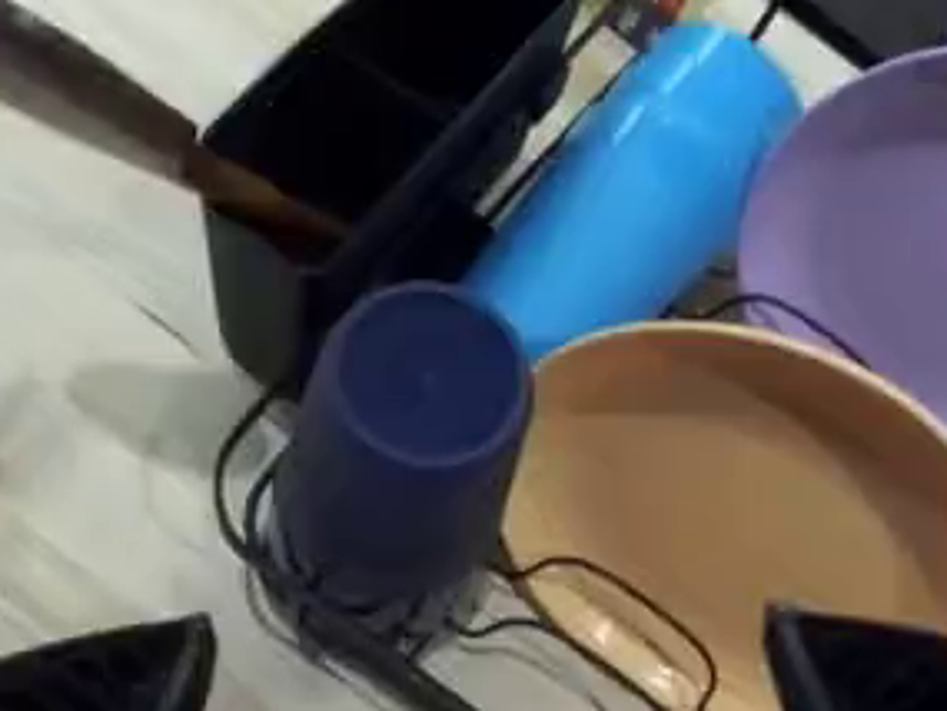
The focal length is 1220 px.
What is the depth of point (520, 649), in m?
0.456
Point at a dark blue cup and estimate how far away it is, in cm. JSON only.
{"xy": [417, 397], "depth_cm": 30.2}
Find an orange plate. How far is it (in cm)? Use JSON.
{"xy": [736, 473], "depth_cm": 38.0}
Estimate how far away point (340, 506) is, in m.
0.323
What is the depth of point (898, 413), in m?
0.317
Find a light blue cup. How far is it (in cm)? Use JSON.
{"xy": [626, 217], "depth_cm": 42.1}
